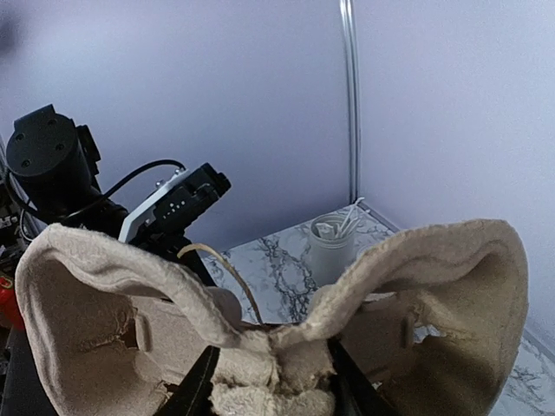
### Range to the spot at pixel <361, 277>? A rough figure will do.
About 6 cm

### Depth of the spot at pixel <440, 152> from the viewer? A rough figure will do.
About 65 cm

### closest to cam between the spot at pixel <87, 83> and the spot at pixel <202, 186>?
The spot at pixel <202, 186>

